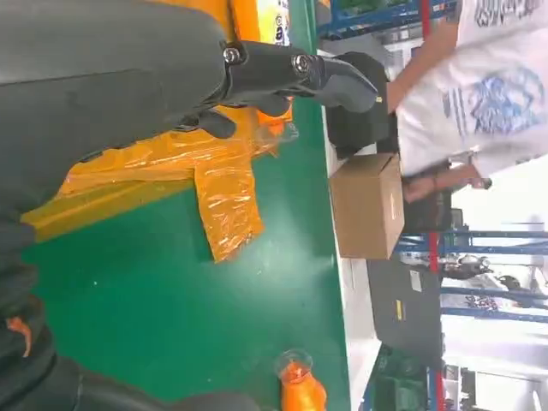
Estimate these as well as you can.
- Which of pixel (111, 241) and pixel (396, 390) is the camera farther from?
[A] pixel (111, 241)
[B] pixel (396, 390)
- [B] pixel (396, 390)
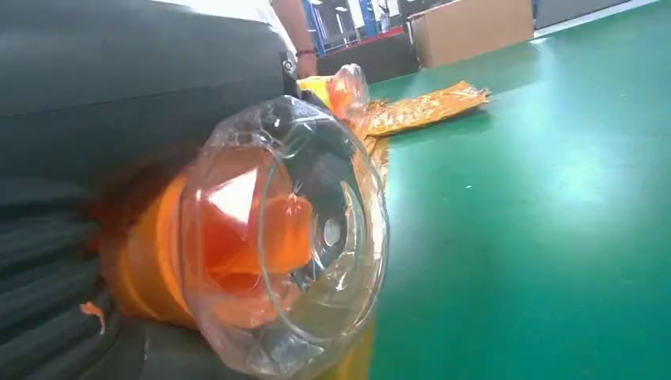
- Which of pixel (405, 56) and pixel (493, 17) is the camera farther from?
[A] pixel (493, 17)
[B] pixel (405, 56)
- [B] pixel (405, 56)
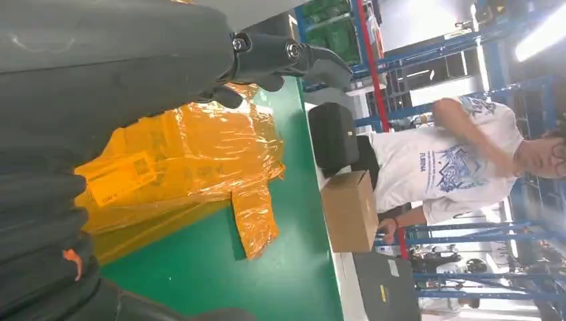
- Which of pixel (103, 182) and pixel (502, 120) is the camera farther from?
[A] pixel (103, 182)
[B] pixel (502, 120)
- [B] pixel (502, 120)
